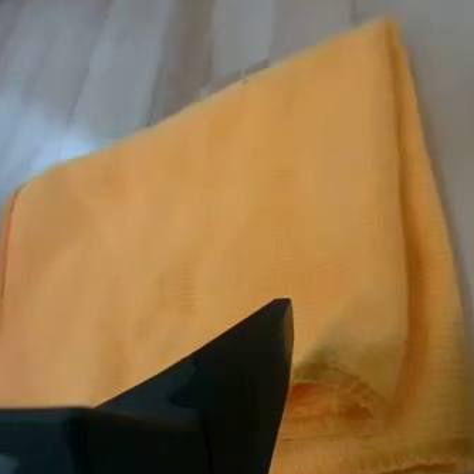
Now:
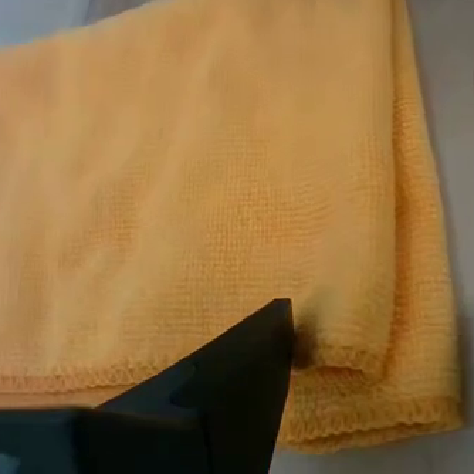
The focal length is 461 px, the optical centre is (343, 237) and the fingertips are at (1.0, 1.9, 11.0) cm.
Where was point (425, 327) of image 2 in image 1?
[440, 372]
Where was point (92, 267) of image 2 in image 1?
[160, 336]
